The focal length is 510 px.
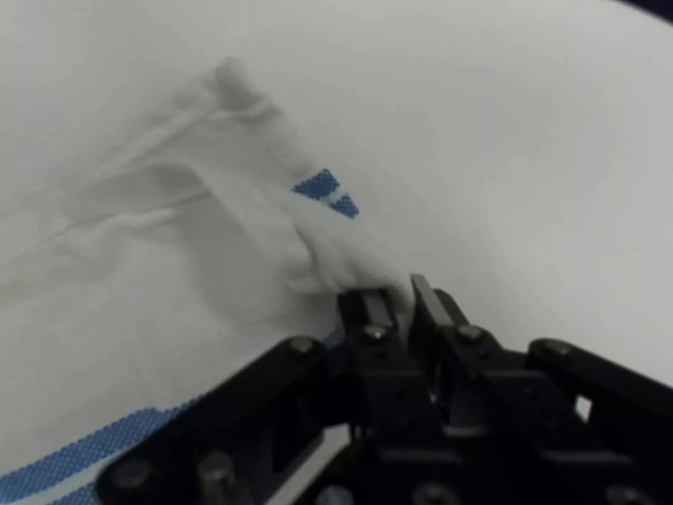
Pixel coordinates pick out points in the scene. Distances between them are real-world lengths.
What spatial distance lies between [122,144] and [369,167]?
0.106m

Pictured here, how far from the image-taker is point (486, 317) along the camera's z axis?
0.250m

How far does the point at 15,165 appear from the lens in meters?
0.196

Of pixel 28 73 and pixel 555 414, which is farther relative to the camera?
pixel 28 73

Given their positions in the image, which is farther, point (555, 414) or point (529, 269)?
point (529, 269)

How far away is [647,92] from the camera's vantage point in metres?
0.262

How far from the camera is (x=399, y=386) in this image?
103 millimetres

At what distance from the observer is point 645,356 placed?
0.270 metres

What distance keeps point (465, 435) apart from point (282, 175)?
0.458 ft

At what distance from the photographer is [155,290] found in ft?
0.670

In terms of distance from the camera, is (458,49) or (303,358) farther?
(458,49)

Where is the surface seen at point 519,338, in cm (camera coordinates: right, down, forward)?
(8.7, 4.1, 25.4)

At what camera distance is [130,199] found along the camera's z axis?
0.664ft

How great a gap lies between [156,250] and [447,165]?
135 mm

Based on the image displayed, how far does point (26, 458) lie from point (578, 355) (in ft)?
0.653

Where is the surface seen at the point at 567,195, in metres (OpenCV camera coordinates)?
(0.109, -0.027, 0.255)

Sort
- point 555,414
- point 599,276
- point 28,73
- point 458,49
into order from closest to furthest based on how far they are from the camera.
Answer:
point 555,414, point 28,73, point 458,49, point 599,276

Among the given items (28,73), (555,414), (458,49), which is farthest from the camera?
(458,49)

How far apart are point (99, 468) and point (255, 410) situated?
13.7 cm

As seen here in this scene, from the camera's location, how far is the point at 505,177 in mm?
247

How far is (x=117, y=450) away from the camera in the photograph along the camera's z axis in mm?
199

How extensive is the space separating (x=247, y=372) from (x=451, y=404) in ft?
0.166

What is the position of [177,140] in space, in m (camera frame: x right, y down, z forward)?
(-0.066, -0.046, 0.207)
